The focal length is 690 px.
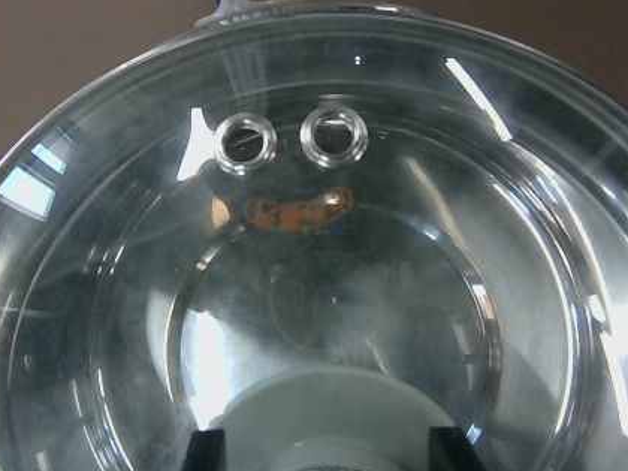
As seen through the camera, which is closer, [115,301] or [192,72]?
[192,72]

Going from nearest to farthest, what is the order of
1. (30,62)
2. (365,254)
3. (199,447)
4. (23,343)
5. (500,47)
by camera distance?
(199,447) < (500,47) < (23,343) < (365,254) < (30,62)

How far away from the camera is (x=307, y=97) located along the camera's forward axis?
0.20 meters

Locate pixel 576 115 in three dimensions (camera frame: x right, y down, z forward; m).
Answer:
(0.069, -0.031, 0.183)

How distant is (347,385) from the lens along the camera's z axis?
16.3 centimetres

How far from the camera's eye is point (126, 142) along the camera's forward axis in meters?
0.20

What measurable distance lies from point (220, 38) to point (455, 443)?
0.12 meters

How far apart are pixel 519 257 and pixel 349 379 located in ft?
0.29

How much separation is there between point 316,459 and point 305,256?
93 mm

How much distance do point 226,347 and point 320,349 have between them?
32mm

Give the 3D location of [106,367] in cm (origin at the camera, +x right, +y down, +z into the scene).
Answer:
(-7.0, 4.4, 23.2)

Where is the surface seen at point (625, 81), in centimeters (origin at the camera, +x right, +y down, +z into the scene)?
(13.8, -6.8, 31.0)

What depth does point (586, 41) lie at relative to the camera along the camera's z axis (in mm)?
308

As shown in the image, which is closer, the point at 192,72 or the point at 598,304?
the point at 192,72

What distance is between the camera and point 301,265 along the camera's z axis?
0.23 m

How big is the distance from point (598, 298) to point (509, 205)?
0.125 ft

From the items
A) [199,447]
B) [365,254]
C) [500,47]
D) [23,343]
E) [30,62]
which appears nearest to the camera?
[199,447]

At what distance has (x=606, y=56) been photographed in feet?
1.01

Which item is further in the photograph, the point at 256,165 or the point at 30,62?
the point at 30,62

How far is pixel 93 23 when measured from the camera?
31.0 cm

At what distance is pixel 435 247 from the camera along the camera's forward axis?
232 mm

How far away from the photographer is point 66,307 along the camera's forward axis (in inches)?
8.54
